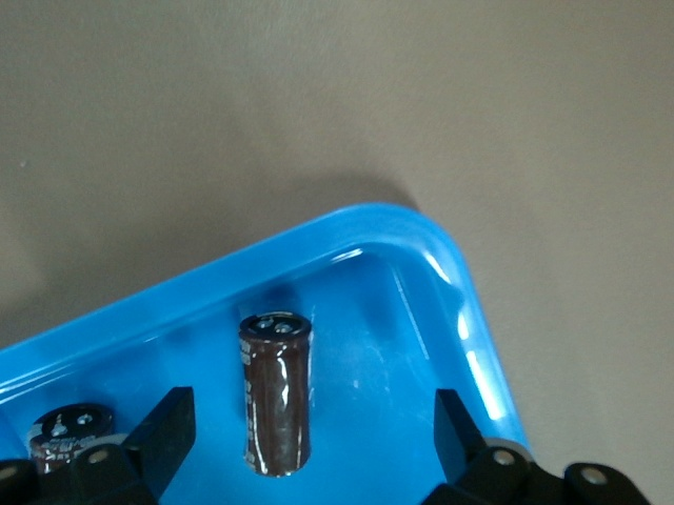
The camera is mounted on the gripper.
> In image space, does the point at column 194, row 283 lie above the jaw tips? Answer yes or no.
yes
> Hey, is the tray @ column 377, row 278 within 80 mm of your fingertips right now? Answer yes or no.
yes
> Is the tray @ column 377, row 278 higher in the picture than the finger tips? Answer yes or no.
yes
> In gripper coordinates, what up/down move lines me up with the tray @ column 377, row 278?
52 mm up
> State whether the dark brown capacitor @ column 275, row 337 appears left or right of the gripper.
left
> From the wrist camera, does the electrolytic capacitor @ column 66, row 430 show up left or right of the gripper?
left
